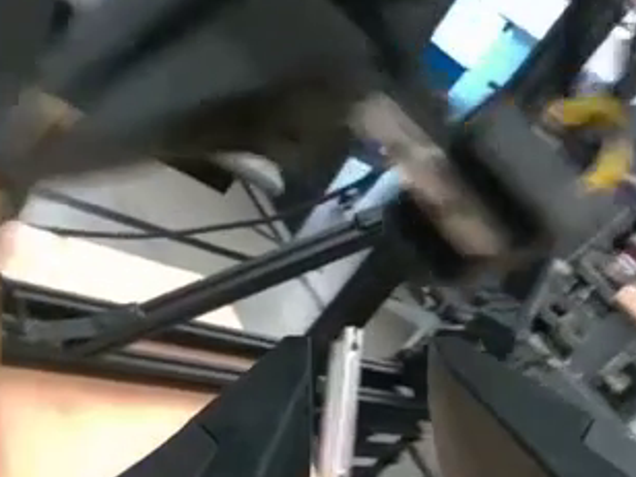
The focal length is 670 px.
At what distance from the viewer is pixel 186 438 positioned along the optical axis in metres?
0.069

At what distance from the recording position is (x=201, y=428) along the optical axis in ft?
0.234

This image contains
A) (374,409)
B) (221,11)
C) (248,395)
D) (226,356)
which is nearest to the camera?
(248,395)

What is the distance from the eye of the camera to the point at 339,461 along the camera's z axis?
1.946 ft

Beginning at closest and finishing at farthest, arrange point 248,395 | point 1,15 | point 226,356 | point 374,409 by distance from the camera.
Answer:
point 248,395, point 1,15, point 226,356, point 374,409

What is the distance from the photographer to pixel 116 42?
14.9 cm

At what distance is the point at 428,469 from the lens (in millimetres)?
2438

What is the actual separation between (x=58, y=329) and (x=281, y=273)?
0.171 m

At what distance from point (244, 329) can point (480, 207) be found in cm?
54.3

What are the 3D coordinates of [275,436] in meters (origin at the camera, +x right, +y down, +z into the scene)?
(-0.005, 0.022, 0.073)

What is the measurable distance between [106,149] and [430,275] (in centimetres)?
9.2

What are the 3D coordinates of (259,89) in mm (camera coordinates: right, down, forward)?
(-14, -34, 156)

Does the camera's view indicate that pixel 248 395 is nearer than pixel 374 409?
Yes

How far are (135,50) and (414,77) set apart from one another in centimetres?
6.6

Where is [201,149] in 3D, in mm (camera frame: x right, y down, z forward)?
(-29, -22, 168)

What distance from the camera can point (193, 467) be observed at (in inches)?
2.48

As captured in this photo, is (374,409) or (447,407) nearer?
(447,407)

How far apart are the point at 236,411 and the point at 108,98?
0.096 meters

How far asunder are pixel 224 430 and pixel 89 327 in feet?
1.469

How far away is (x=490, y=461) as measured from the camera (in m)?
0.079

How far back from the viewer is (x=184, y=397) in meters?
0.558

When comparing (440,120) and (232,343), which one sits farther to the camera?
(232,343)

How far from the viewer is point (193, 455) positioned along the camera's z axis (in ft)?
0.214
